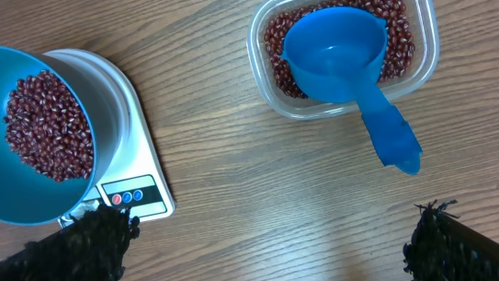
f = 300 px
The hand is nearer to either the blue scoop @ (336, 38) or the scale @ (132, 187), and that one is the blue scoop.
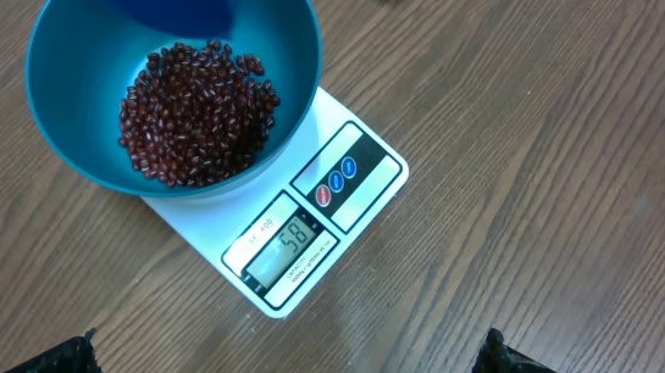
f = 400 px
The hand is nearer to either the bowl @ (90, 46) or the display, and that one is the display.
